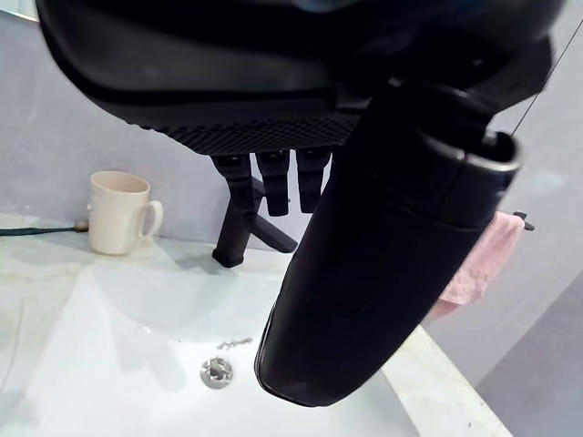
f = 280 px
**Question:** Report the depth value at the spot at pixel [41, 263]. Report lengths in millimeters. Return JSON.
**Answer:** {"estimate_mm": 403}

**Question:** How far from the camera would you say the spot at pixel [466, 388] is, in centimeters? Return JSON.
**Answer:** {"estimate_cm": 48.6}

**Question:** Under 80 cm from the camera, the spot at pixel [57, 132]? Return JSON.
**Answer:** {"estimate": true}

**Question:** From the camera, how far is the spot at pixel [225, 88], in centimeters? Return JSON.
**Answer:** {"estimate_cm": 5.4}

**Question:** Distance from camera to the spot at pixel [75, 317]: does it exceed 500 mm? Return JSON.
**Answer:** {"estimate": false}

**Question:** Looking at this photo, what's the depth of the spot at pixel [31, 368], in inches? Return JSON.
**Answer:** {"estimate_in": 11.1}

